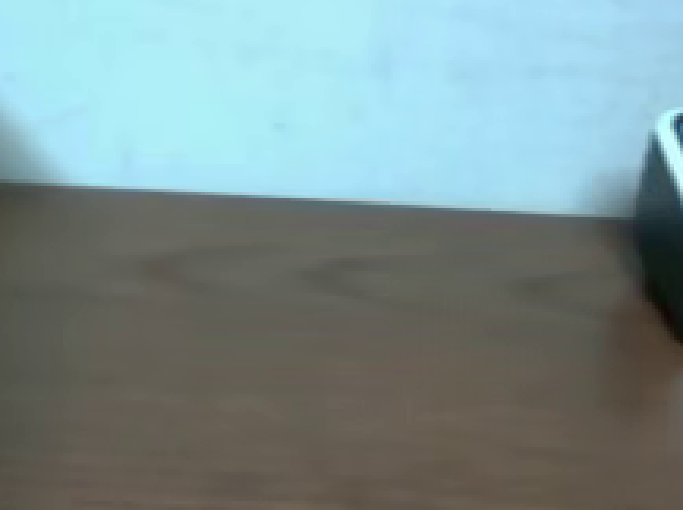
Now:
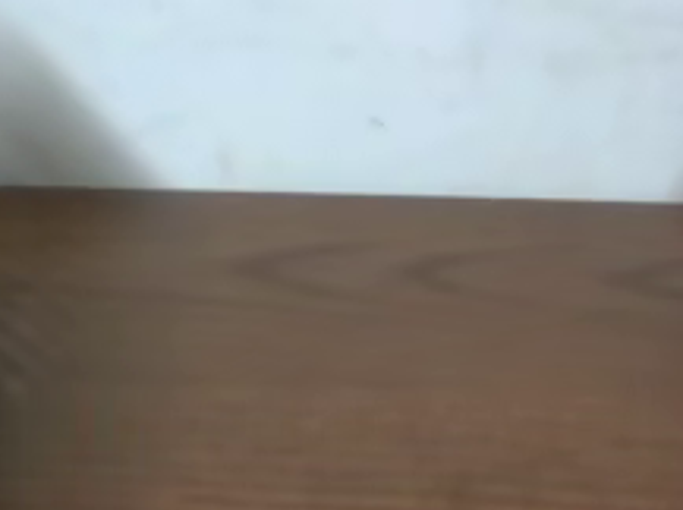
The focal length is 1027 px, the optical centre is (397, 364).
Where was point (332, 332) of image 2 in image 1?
[232, 334]
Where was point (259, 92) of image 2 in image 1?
[165, 90]
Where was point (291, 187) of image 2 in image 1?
[195, 187]
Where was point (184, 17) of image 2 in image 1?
[88, 10]
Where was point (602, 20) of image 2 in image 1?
[509, 33]
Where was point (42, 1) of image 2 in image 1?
out of view
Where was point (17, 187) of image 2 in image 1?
out of view
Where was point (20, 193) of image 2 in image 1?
out of view
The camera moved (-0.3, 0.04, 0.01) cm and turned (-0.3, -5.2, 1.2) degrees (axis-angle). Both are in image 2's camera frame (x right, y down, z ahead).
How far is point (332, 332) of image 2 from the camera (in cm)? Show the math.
Match in image 1: (232, 334)
Lens distortion: small
With the camera's turn undone = (232, 334) rotated by (0.3, 5.2, -1.2) degrees = (326, 331)
Disparity in x = 326 - 332 = -6 px, too small to triangulate
Depth ≈ 48.1 cm
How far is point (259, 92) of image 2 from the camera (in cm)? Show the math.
Match in image 1: (165, 90)
Lens distortion: small
With the camera's turn undone = (165, 90) rotated by (0.3, 5.2, -1.2) degrees = (255, 93)
Disparity in x = 255 - 259 = -4 px, too small to triangulate
Depth ≈ 56.7 cm
